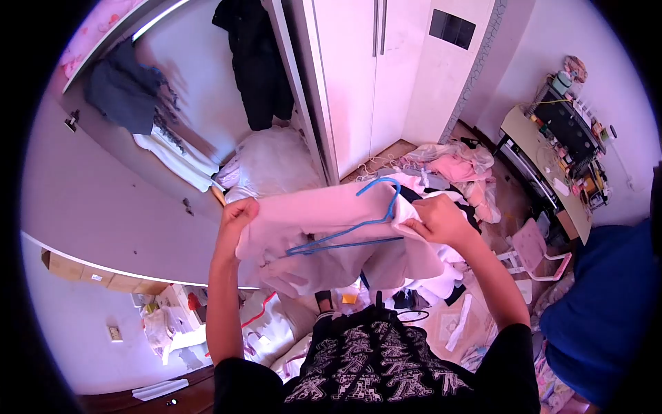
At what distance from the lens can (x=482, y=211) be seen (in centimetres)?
154.7

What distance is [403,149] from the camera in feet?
6.593

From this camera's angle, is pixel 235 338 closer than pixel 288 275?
Yes

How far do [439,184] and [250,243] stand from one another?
61.80 inches

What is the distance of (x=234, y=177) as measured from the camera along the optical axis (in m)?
1.369

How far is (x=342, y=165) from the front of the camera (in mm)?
1524

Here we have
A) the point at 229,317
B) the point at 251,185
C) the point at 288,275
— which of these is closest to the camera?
the point at 229,317

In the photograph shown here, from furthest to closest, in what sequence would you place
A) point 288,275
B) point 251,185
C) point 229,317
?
point 251,185 → point 288,275 → point 229,317

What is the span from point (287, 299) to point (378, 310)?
3.487 ft

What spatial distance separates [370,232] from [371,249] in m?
0.184

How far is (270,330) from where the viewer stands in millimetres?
1128

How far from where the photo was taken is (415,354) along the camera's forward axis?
29.0cm

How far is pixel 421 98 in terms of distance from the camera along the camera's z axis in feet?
4.851

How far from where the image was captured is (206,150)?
47.09 inches

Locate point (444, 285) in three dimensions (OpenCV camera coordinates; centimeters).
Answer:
(74.1, 52.3, 138.0)

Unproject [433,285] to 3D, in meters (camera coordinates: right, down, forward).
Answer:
(0.632, 0.507, 1.362)

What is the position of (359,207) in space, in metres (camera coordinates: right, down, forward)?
(0.026, -0.013, 0.362)

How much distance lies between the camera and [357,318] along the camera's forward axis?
50.2cm

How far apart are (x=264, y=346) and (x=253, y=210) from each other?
48.18 inches

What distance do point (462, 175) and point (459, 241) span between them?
1537 millimetres

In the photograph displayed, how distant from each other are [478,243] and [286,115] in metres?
0.965

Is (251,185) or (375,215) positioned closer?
(375,215)
